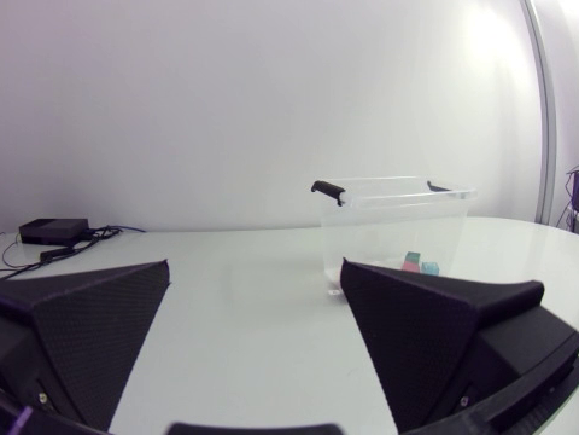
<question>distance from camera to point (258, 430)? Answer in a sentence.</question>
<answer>Relative to the camera, point (258, 430) sits at a depth of 0.200 m.</answer>
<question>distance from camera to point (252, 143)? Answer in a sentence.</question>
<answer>Relative to the camera, point (252, 143) sits at a depth of 0.740 m.</answer>
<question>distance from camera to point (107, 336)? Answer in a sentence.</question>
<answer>Relative to the camera, point (107, 336) sits at a depth of 0.057 m.</answer>
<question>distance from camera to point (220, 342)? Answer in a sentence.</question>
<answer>Relative to the camera, point (220, 342) sits at a depth of 0.329 m.</answer>
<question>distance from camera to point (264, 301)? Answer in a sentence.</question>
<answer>Relative to the camera, point (264, 301) sits at a depth of 0.434 m.</answer>
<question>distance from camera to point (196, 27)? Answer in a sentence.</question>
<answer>Relative to the camera, point (196, 27) sits at a depth of 0.613 m.</answer>
